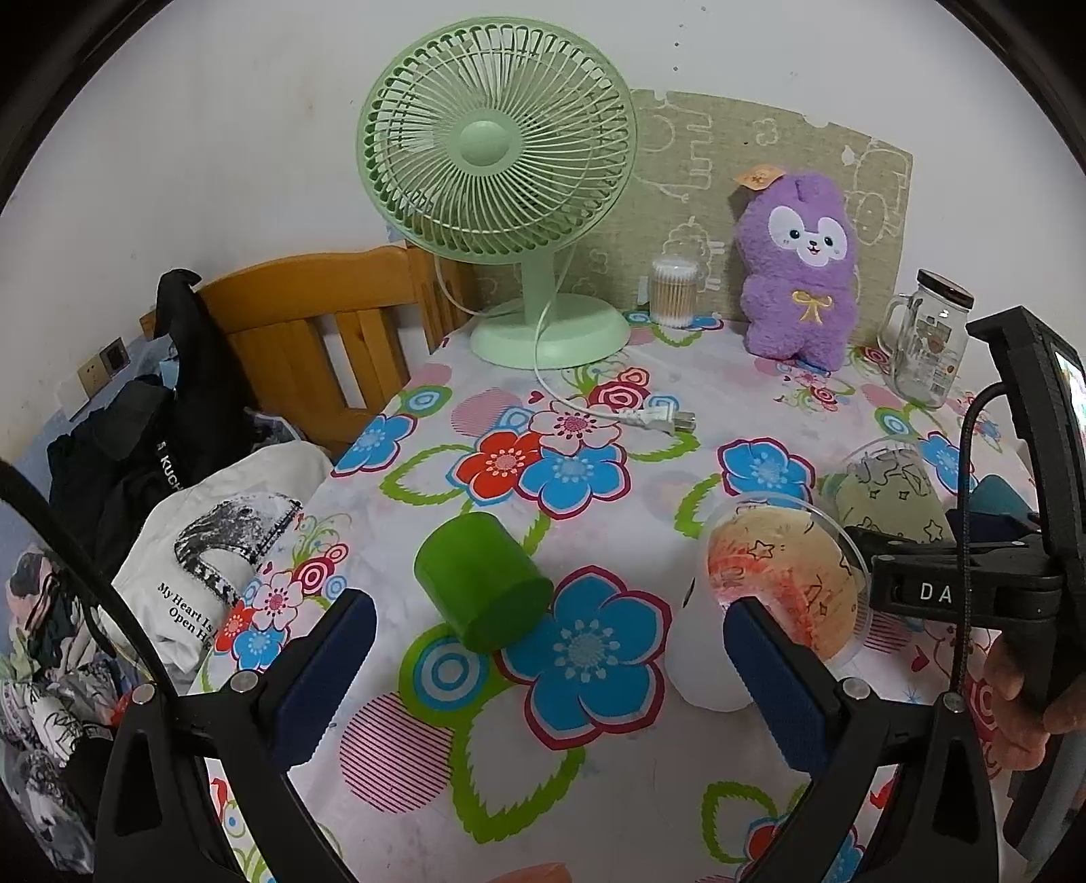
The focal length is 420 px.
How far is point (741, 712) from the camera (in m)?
0.154
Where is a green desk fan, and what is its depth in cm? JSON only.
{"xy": [499, 170], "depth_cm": 23.4}
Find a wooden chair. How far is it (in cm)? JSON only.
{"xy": [320, 333], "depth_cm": 61.4}
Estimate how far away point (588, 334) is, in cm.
39.4
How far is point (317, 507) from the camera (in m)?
0.273
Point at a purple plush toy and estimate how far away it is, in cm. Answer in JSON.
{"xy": [798, 265], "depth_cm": 32.0}
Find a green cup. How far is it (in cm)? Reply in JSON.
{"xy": [479, 588], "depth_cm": 16.6}
